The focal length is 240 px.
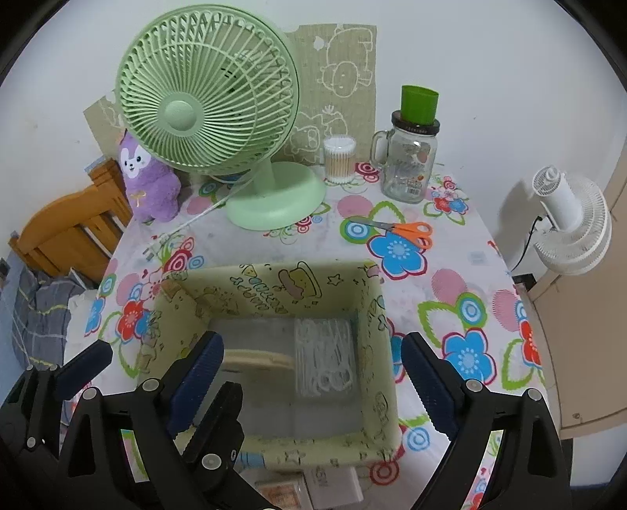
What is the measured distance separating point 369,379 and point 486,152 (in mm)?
569

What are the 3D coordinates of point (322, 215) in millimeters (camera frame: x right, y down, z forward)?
(17, -81, 363)

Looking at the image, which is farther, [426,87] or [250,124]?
[426,87]

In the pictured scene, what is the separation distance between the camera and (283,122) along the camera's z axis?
205 mm

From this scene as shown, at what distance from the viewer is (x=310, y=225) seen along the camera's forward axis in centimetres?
35.2

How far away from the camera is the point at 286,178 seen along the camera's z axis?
0.39 metres

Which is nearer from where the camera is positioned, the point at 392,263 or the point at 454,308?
the point at 454,308

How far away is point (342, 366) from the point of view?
215mm

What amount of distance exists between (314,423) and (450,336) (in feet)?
0.58

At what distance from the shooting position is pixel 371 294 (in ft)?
0.59

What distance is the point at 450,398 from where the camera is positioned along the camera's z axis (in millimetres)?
63

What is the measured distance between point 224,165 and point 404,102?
245 mm

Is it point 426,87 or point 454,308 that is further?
point 426,87

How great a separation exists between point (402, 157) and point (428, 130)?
0.193 ft

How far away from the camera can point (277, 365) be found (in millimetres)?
171

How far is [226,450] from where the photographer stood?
0.07m

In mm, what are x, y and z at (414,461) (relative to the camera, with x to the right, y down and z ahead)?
(101, 191, 165)

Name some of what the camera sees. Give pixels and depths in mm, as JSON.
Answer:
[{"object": "flower-patterned table", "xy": [450, 283], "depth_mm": 276}]
